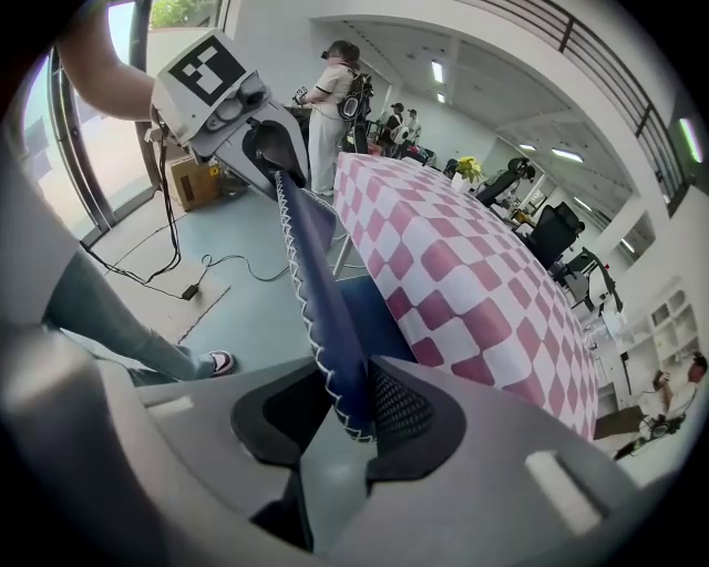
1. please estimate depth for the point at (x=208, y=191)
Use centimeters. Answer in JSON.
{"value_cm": 124.2}
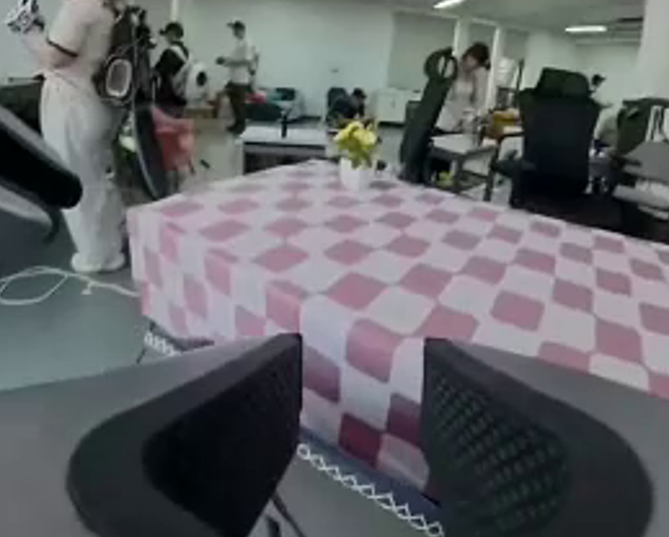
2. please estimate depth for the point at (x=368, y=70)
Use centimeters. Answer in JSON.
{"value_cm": 553.9}
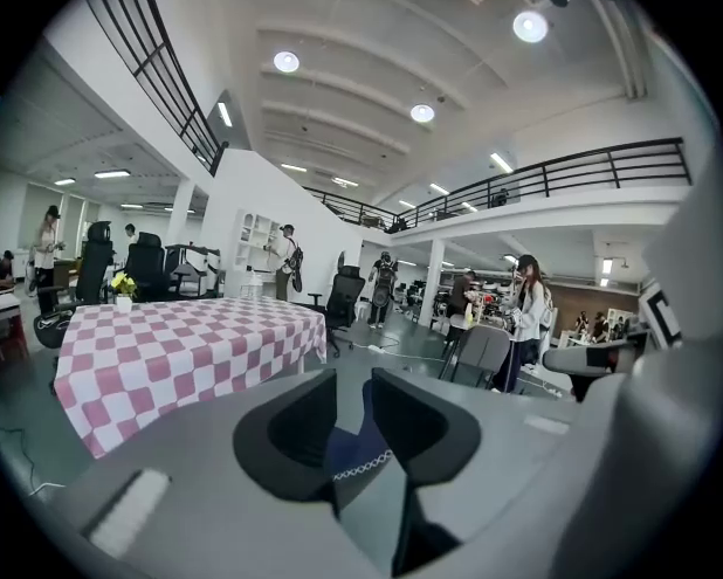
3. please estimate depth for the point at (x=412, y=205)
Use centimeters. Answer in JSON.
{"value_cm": 633.8}
